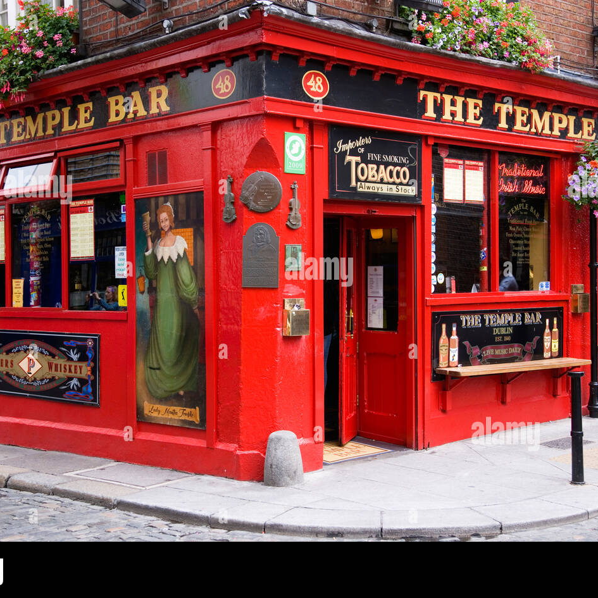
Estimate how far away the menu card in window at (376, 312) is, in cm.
983.6
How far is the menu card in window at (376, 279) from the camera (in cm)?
982.8
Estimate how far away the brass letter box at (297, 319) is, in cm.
818.8
